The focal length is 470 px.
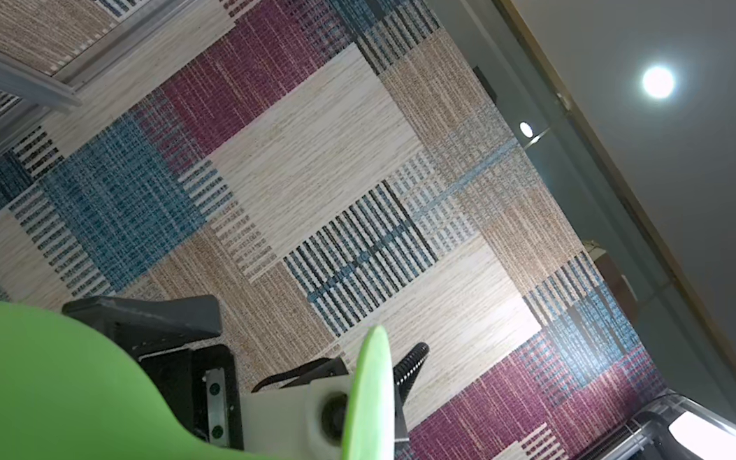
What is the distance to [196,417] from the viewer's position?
0.240m

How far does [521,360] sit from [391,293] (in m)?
0.258

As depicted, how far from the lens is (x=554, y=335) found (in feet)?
2.760

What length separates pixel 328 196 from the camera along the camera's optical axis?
788mm

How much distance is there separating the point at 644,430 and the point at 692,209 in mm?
1910

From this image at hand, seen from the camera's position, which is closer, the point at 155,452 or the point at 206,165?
the point at 155,452

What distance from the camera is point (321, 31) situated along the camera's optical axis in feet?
2.538

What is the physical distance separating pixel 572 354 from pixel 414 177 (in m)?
0.405

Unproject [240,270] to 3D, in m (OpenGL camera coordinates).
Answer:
(-0.218, -0.063, -0.785)

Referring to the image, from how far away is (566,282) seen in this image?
0.833 metres

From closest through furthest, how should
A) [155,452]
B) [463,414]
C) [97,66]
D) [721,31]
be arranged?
[155,452] < [97,66] < [463,414] < [721,31]

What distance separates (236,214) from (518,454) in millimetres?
637

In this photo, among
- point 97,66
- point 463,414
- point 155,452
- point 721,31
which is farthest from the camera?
point 721,31

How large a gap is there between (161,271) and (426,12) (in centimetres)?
59.9

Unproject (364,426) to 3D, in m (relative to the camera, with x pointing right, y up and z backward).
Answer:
(-0.001, -0.039, -0.101)

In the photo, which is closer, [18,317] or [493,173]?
[18,317]

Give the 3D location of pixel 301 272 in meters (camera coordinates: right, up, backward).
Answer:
(-0.116, -0.067, -0.793)

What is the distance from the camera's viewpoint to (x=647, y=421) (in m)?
0.843

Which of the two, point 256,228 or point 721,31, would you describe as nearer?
point 256,228

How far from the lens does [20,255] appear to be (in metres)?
0.753

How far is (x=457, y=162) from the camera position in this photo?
0.800m

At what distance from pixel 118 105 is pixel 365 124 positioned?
406 mm

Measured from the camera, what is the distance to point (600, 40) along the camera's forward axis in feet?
7.292
